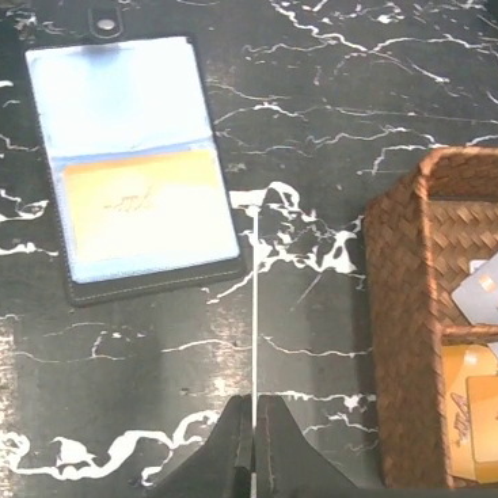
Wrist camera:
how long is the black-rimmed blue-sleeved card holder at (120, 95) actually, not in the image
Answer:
Around 14.7 cm
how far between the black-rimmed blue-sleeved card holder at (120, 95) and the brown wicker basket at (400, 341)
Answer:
Around 21.6 cm
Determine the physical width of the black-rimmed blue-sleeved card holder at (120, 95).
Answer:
Around 9.6 cm
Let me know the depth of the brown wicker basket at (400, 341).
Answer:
Around 32.1 cm
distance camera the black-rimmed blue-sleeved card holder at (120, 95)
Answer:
Around 34.5 cm
